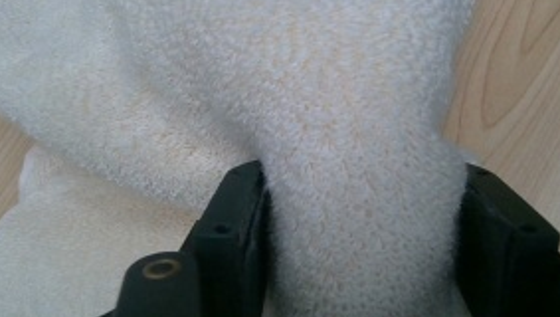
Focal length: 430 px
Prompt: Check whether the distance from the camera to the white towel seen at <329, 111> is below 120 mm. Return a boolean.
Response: True

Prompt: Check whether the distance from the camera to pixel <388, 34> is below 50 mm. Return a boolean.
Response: False

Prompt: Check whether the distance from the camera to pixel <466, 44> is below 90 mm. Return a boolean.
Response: False

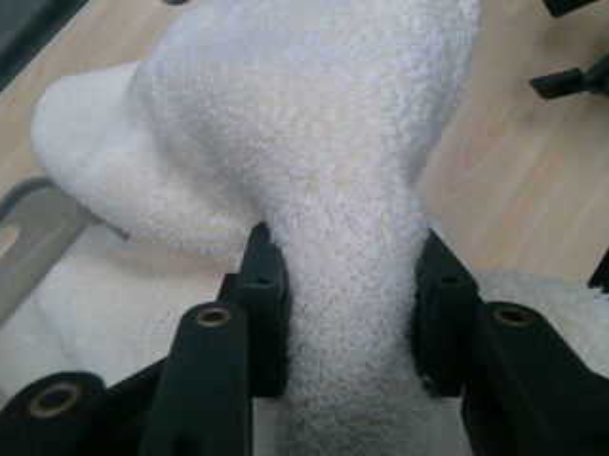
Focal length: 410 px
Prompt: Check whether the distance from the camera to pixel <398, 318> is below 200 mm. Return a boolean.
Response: True

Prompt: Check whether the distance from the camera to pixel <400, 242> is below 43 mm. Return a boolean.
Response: False

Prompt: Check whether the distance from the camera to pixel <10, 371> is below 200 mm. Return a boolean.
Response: False

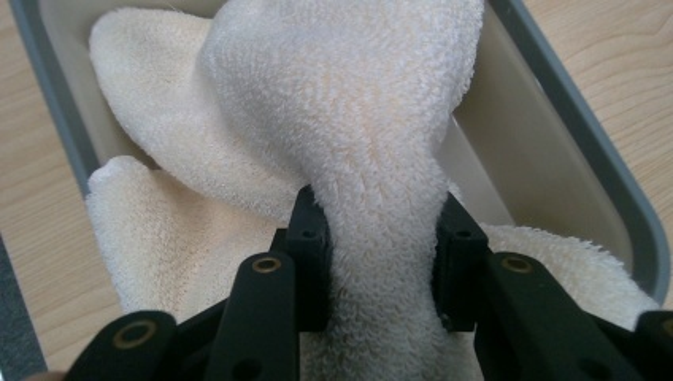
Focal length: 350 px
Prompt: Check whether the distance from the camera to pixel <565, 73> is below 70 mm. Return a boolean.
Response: False

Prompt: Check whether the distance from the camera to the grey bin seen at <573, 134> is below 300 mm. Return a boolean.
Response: True

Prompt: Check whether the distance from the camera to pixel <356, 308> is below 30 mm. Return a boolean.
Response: False

